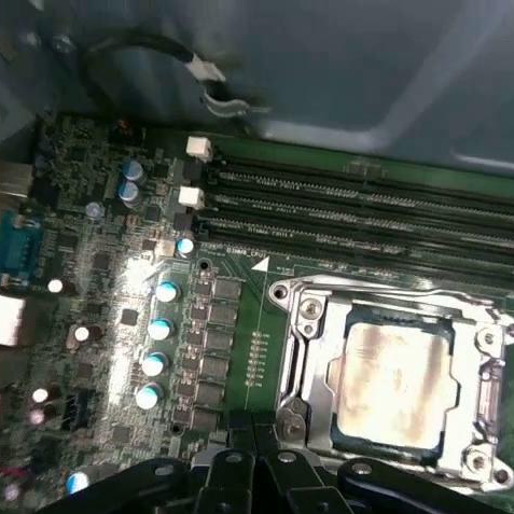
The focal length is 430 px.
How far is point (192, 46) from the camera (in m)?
0.133
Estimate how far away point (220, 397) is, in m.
0.166
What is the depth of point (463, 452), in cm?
15.9
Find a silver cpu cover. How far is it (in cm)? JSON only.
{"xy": [399, 387], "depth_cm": 16.0}
